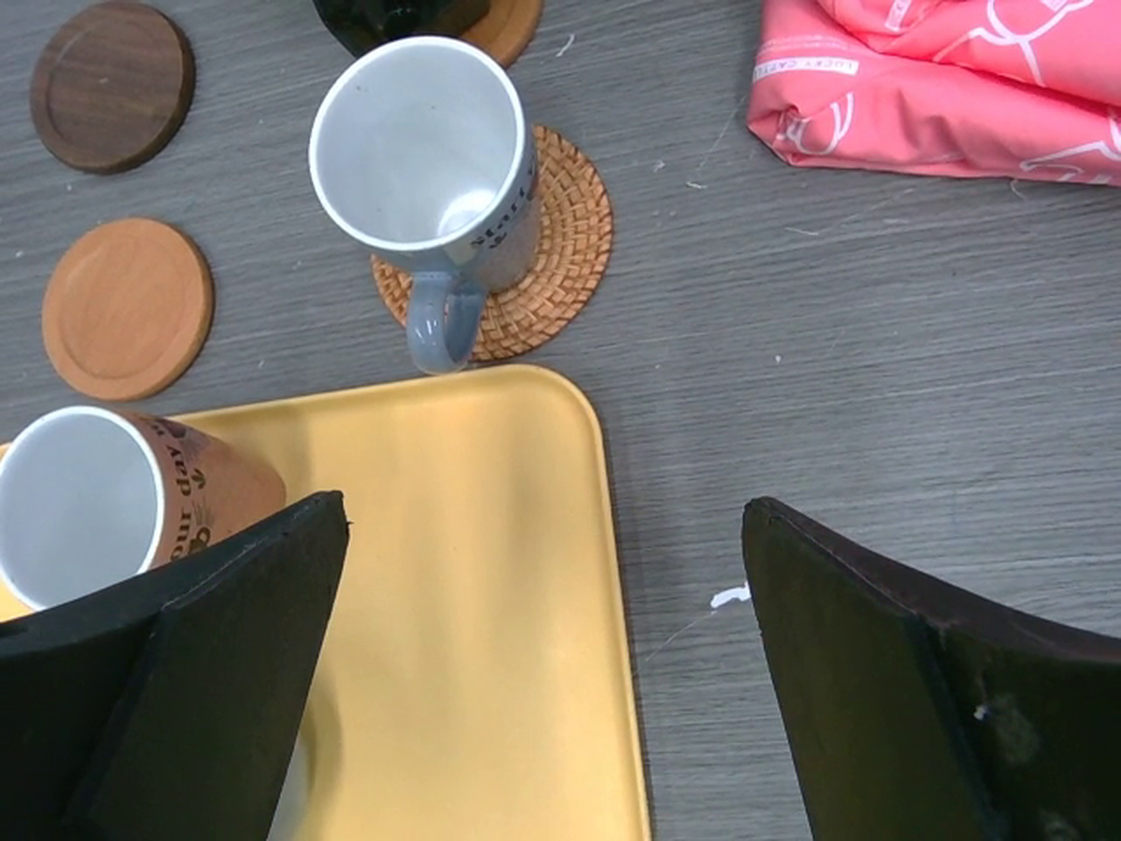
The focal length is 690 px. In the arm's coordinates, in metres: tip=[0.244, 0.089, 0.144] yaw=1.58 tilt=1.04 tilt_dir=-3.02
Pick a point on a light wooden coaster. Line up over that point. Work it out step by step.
Light wooden coaster: pixel (507, 27)
Spot straight below the gripper: (607, 520)
Offset right in the image ~ -0.040 m
Offset up in the image ~ 0.217 m
Image right, in the arm's axes = (cos(yaw), sin(yaw)) = (cos(1.58), sin(1.58)) = (-0.009, 1.000)
Image up, in the arm's axes = (-sin(yaw), cos(yaw)) = (-1.000, -0.009)
Move = offset right * image right + offset up * image up = -0.040 * (-0.009, 1.000) + 0.217 * (-1.000, -0.009) = (-0.217, -0.042) m
New position = tip + move = (0.244, 0.089) + (-0.217, -0.042) = (0.027, 0.047) m
Length of the move = sqrt((-0.217)**2 + (-0.042)**2) = 0.221 m
Lined up already (within 0.02 m)? 0.221 >= 0.02, so no
